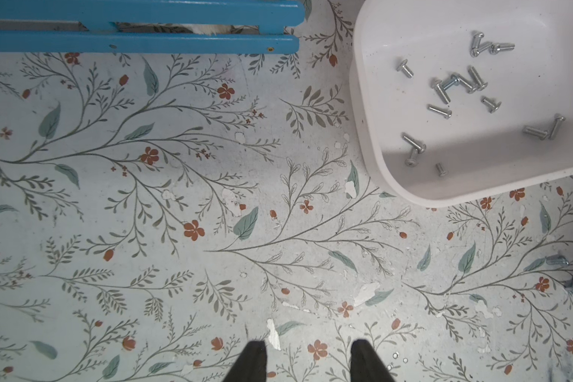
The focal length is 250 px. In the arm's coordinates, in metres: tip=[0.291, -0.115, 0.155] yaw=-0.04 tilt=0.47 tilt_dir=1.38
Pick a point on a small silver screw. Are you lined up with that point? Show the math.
Small silver screw: pixel (403, 67)
Going straight down, the gripper lands at: (303, 265)
Gap right in the image ≈ 0.098 m
Gap up in the image ≈ 0.180 m
Image right, in the arm's axes = (cos(yaw), sin(yaw)) = (cos(-0.04), sin(-0.04)) = (0.999, -0.040)
Image up, in the arm's axes = (-sin(yaw), cos(yaw)) = (0.040, 0.999)
Move = gap right · image right + gap up · image up = 0.098 · (0.999, -0.040) + 0.180 · (0.040, 0.999) = (0.105, 0.176) m
Goal = tip + move = (0.291, -0.115) + (0.105, 0.176) = (0.396, 0.061) m
Distance to move = √(0.105² + 0.176²) = 0.205 m
Lined up (within 0.02 m)? 0.205 ≥ 0.02, so no
